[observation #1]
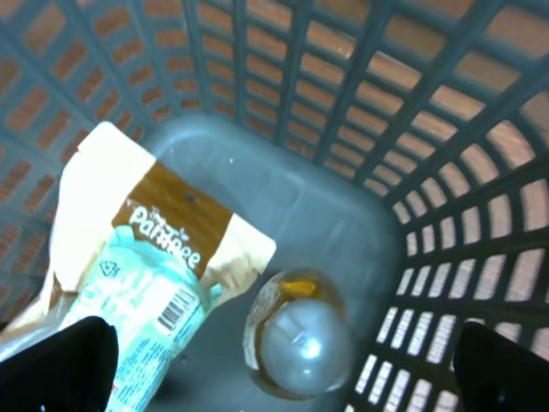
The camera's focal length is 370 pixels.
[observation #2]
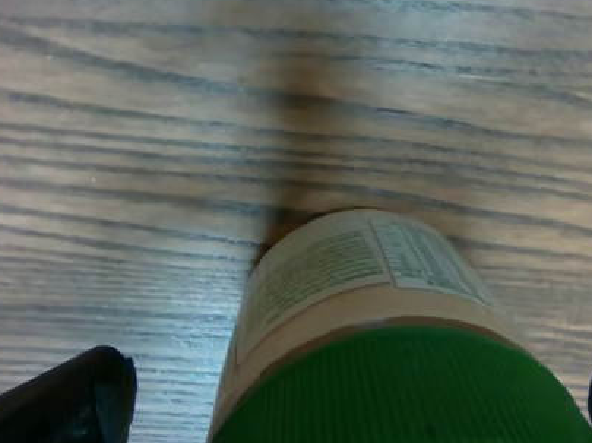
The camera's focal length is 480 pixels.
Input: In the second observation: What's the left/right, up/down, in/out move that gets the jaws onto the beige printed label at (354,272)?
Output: right: 0.1 centimeters / up: 1.9 centimeters / forward: 0.9 centimeters
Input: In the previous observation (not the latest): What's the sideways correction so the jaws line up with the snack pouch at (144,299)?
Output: left: 8.2 centimeters
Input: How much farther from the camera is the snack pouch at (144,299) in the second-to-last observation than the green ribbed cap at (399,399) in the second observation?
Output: 16.0 centimeters
